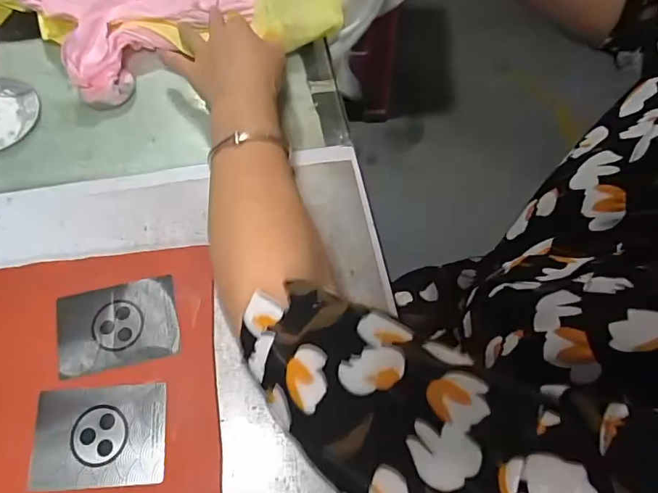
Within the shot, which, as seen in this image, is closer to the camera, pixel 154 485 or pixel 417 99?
pixel 154 485

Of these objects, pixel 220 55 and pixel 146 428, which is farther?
pixel 220 55

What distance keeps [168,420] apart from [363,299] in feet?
0.537

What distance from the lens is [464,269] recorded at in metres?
0.473

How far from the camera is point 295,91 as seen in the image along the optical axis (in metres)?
0.446

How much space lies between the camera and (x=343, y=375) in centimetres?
19.2

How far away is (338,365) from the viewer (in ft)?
0.641

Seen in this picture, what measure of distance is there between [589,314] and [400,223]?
46.57 inches

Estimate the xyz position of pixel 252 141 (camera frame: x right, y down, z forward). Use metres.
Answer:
(-0.051, -0.070, 0.306)

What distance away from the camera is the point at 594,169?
0.798 feet

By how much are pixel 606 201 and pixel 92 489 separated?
0.339 m

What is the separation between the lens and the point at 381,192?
134.8 cm

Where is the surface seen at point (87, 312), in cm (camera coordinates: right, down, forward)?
(-17.9, 4.9, 33.3)

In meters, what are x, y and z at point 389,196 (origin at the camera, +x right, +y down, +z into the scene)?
(0.170, -0.143, 1.349)

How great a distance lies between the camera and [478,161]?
1341 mm

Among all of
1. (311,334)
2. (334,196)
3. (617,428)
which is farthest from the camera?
(334,196)

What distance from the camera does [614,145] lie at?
24.3 cm

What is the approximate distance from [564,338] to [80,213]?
358mm

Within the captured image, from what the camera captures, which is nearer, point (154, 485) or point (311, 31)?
point (154, 485)

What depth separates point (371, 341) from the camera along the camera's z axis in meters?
0.197

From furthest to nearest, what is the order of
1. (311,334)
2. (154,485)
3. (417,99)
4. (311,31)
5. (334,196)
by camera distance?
(417,99) → (311,31) → (334,196) → (154,485) → (311,334)

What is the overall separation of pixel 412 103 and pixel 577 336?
4.093 ft

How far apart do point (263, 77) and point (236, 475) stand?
292mm
